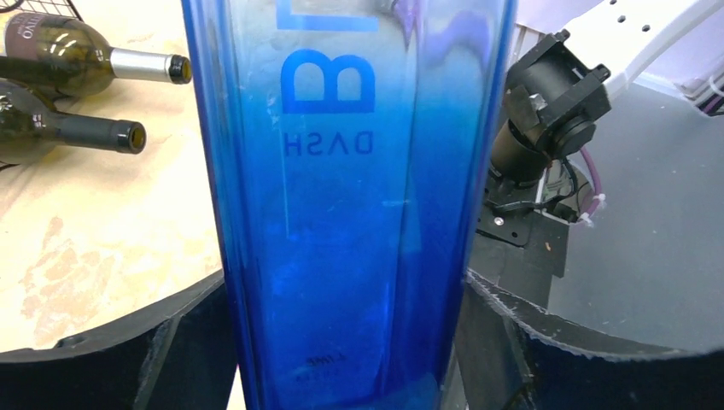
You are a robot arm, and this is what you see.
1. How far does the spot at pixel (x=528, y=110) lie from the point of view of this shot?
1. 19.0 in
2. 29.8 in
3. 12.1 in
3
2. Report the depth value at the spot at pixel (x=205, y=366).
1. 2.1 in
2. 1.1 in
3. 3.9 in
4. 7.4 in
3
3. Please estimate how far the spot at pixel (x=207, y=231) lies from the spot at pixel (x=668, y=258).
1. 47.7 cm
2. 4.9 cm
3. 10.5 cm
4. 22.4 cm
1
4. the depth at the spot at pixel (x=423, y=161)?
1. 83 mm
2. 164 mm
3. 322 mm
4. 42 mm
1
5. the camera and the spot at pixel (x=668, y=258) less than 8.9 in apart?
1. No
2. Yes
1
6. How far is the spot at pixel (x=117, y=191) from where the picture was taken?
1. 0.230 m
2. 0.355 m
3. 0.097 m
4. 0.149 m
2
